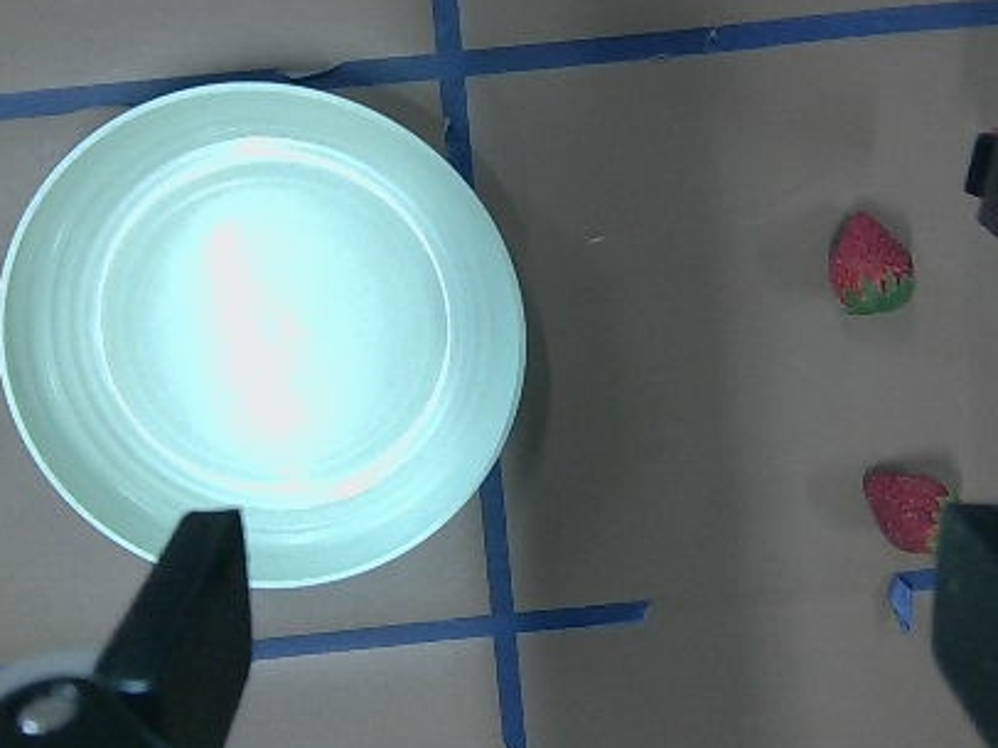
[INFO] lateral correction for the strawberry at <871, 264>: right by 4.8 inches
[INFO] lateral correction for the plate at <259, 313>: left
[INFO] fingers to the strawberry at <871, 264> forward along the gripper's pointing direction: 11.1 inches
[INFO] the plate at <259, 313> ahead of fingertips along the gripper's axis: 11.3 inches
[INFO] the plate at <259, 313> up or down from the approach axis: down
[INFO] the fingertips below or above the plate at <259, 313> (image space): below
